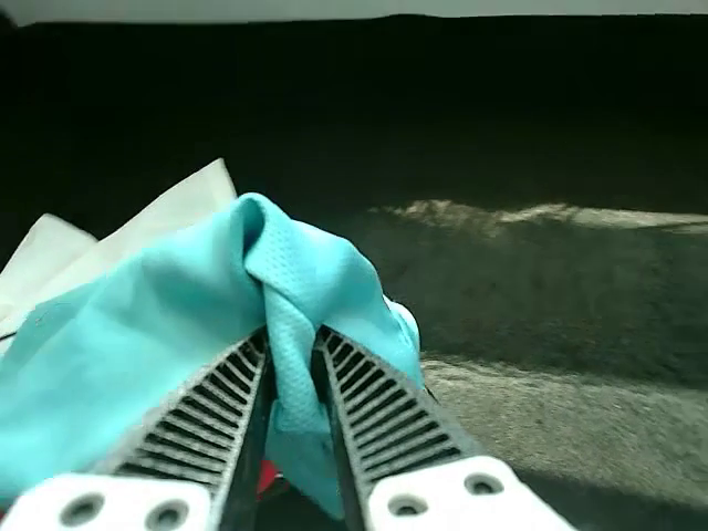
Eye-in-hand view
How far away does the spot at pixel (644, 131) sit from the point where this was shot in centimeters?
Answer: 37.3 cm
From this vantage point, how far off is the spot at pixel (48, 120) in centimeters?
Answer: 48.1 cm
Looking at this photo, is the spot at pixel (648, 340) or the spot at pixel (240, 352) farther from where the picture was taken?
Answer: the spot at pixel (648, 340)
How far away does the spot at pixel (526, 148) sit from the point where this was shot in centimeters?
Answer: 38.6 cm
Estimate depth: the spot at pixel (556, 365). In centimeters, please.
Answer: 31.7 cm
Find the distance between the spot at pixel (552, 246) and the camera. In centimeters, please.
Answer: 35.0 cm
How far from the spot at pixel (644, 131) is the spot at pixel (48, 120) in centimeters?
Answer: 51.6 cm
